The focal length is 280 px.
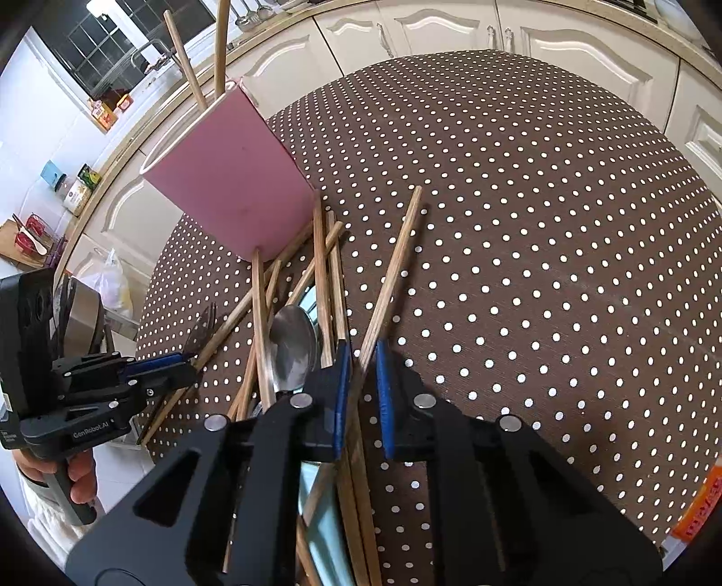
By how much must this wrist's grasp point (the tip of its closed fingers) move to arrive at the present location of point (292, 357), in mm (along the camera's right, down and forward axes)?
(-37, 4, 5)

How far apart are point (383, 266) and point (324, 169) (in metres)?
0.114

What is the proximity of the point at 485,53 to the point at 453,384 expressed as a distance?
380mm

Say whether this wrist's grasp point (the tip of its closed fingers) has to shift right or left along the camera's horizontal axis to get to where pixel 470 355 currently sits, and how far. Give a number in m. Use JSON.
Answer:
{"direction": "right", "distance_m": 0.050}

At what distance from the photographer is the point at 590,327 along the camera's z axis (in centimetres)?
10.1

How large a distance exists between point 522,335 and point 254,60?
1.190 meters

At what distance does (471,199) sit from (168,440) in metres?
0.290

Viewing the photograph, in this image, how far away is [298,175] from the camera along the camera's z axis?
16.1 centimetres

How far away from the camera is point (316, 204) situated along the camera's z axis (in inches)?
7.25

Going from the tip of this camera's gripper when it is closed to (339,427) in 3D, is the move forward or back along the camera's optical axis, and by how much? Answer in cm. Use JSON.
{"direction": "back", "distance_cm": 6.1}

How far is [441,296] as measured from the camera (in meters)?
0.139

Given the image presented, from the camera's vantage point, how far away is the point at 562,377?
3.87 inches

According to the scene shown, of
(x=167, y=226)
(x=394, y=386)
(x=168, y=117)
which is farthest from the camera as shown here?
(x=167, y=226)

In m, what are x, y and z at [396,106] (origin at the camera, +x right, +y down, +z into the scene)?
(0.033, -0.167, 0.233)

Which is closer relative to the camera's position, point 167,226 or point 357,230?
point 357,230

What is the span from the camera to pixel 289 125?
0.291m

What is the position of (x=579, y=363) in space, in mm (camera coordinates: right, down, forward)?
(103, 40, 97)

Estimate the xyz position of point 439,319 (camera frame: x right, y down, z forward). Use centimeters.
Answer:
(3.8, 2.1, 13.4)

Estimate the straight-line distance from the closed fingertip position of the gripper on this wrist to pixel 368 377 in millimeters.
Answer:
12

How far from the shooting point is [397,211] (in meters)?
0.173

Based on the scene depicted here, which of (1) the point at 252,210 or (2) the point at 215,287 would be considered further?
(2) the point at 215,287

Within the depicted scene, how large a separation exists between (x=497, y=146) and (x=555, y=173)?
4.7cm

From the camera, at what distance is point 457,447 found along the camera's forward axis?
0.054 m

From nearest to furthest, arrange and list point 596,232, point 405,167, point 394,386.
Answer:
point 394,386
point 596,232
point 405,167

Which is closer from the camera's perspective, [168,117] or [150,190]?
[168,117]

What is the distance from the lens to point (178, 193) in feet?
0.405

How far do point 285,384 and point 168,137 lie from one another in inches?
6.86
